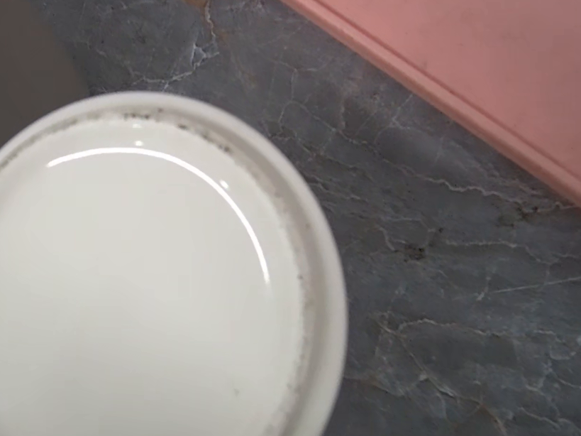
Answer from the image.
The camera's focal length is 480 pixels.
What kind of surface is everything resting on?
A dark grey, marble-like surface with pale veins
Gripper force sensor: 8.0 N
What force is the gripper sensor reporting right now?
The gripper force sensor reports 8.0 N.
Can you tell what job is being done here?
Unclear; no action is visible
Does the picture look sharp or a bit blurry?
It looks a bit blurry and soft, with bright light reflecting in a curved streak.
What's the range from the camera to the spot at x=125, y=314?
Roughly 83 millimetres from the viewpoint.
